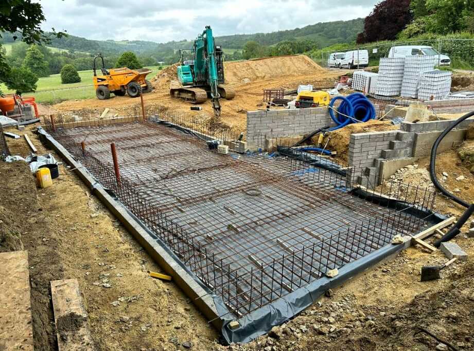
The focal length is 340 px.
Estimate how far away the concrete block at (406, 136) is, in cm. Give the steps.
Edges: (395, 136), (413, 137)
Actual span ≈ 34.6 cm
Span in pixels = √((413 − 395)² + (137 − 136)²) = 18 px
Depth = focal length × actual span ÷ span in pixels = 340 × 34.6 ÷ 18 = 653.6 cm
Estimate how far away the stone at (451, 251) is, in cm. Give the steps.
Edges: (445, 242), (463, 260)
Actual span ≈ 33.3 cm
Span in pixels = √((463 − 445)² + (260 − 242)²) = 25 px
Depth = focal length × actual span ÷ span in pixels = 340 × 33.3 ÷ 25 = 452.9 cm
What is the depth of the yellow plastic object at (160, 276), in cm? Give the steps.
Edges: (148, 273), (171, 279)
Actual span ≈ 29.8 cm
Span in pixels = √((171 − 148)² + (279 − 273)²) = 24 px
Depth = focal length × actual span ÷ span in pixels = 340 × 29.8 ÷ 24 = 422.2 cm
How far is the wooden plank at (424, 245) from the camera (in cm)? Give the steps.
Edges: (411, 237), (436, 250)
Actual span ≈ 38.7 cm
Span in pixels = √((436 − 411)² + (250 − 237)²) = 28 px
Depth = focal length × actual span ÷ span in pixels = 340 × 38.7 ÷ 28 = 469.9 cm
